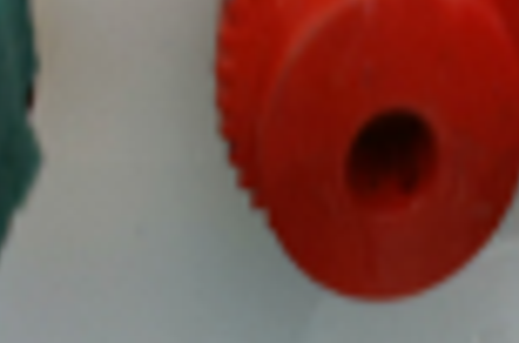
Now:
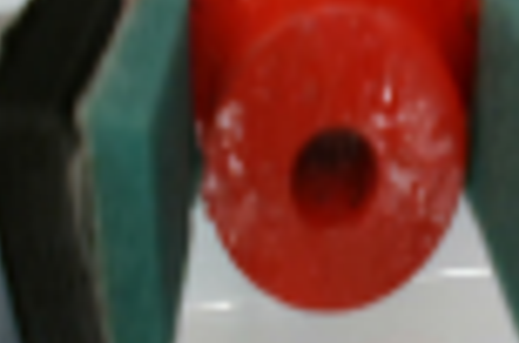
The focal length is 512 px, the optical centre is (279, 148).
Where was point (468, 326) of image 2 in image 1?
out of view
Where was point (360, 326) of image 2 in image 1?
out of view
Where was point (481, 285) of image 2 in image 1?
out of view
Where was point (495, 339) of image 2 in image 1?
out of view
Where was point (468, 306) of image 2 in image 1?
out of view
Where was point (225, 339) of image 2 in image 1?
out of view
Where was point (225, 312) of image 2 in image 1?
out of view
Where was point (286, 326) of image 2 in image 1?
out of view
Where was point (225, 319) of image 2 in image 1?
out of view
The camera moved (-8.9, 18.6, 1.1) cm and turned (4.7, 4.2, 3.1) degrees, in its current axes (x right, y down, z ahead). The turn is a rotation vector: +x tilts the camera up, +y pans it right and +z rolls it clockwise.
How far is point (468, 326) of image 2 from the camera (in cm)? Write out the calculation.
Match in image 1: out of view, so can't triangulate
Depth by eye ≈ 36.0 cm
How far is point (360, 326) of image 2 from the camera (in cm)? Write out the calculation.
Match in image 1: out of view, so can't triangulate
Depth by eye ≈ 35.6 cm
